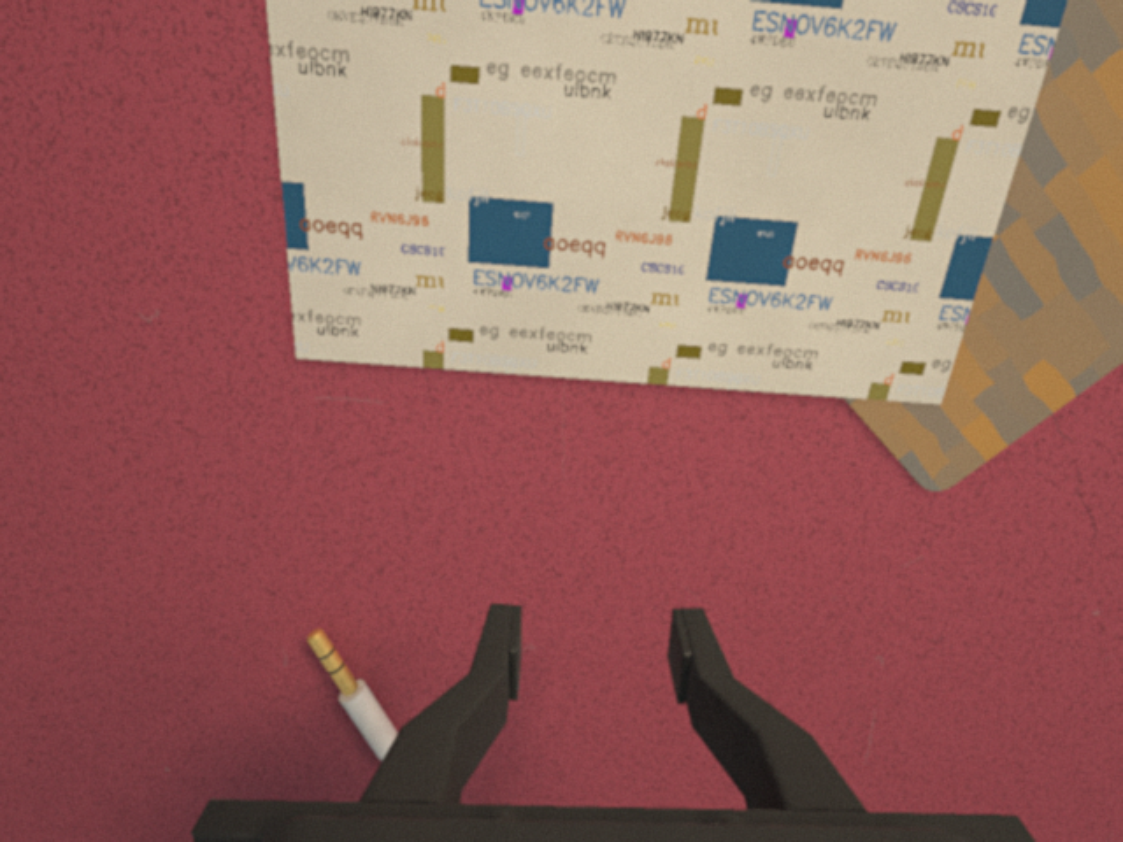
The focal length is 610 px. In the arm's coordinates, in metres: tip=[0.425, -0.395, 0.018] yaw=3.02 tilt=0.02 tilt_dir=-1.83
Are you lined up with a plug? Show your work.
Plug: at (355, 697)
Where the gripper would land: (585, 494)
Error right in the image ≈ -0.086 m
Error up in the image ≈ -0.084 m
Image right, in the arm's axes = (cos(yaw), sin(yaw)) = (cos(3.02), sin(3.02)) = (-0.993, 0.121)
Image up, in the arm's axes = (-sin(yaw), cos(yaw)) = (-0.121, -0.993)
Move = error right × image right + error up × image up = -0.086 × (-0.993, 0.121) + (-0.084) × (-0.121, -0.993) = (0.096, 0.073) m
Target = tip + move = (0.425, -0.395) + (0.096, 0.073) = (0.521, -0.322) m
Distance to move = √(0.096² + 0.073²) = 0.121 m
Lined up (within 0.02 m)? 0.121 ≥ 0.02, so no
